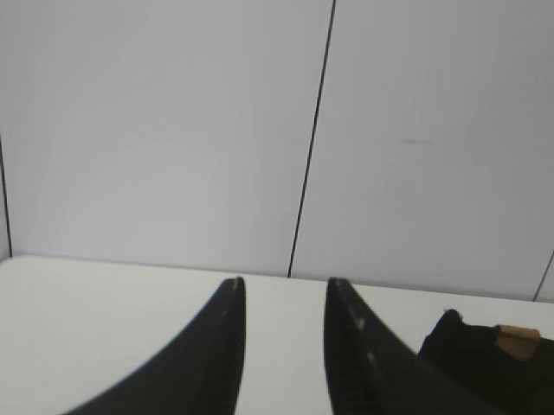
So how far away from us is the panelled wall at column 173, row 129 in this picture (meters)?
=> 0.561
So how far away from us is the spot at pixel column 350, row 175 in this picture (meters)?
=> 0.612
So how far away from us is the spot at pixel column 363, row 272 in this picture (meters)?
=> 0.672
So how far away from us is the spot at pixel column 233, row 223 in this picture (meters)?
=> 0.620
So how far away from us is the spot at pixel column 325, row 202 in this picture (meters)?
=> 0.626
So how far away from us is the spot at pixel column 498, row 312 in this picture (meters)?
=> 0.646
